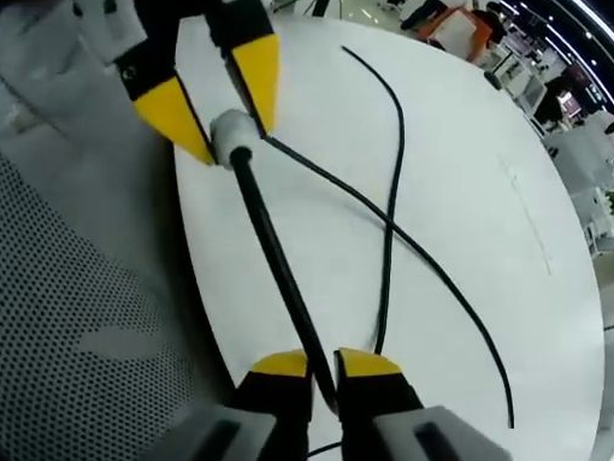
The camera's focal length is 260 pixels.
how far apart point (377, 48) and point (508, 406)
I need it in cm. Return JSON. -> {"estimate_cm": 70}
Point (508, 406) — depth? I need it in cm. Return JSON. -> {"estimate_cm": 20}
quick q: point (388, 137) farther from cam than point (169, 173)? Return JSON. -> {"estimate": true}
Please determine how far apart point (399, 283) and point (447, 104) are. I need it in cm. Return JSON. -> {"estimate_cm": 42}
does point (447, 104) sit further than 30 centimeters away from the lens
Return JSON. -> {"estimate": true}
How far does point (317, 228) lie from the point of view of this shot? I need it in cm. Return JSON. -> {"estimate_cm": 23}
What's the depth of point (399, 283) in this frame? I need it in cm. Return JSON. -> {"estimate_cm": 23}
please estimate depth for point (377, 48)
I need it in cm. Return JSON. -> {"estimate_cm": 43}
